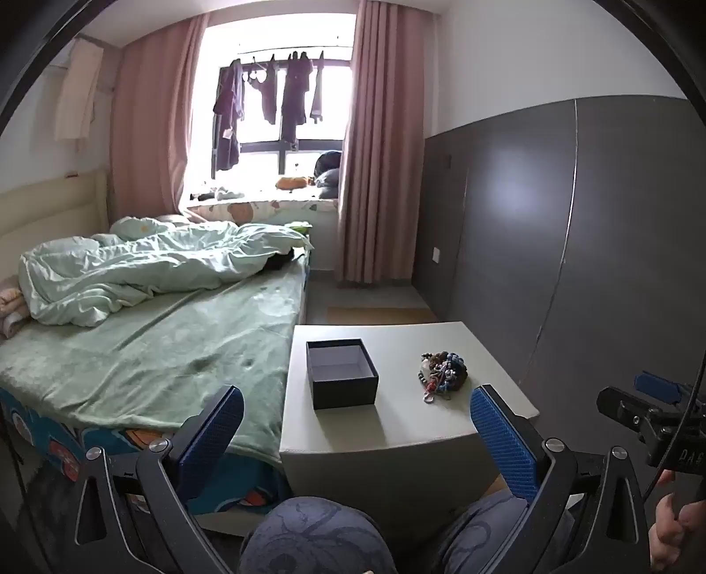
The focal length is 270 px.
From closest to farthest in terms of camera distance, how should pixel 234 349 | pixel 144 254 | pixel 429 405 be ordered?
pixel 429 405 → pixel 234 349 → pixel 144 254

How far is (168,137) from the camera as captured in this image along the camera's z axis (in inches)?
51.75

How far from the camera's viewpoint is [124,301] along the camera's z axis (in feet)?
2.124

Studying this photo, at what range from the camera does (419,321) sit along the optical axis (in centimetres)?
160.1

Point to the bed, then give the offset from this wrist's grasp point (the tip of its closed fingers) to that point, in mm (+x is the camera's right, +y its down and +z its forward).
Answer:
[146,353], offset (-460, 67, 333)

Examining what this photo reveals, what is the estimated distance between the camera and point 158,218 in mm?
1470

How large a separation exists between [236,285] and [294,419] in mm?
596

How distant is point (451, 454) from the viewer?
1.200 feet

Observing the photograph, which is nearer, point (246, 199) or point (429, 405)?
point (429, 405)

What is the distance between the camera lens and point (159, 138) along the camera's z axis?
1319mm

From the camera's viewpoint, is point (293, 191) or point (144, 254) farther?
point (293, 191)

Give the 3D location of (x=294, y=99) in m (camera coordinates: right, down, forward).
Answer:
(-0.520, -1.774, 1.784)

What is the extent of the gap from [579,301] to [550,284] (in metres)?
0.140

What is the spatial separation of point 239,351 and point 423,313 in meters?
1.362

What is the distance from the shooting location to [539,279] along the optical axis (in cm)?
76.3

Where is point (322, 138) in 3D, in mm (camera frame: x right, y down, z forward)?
(-330, -1734, 2398)

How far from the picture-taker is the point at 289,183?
2.308m

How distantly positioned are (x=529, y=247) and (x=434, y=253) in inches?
35.28
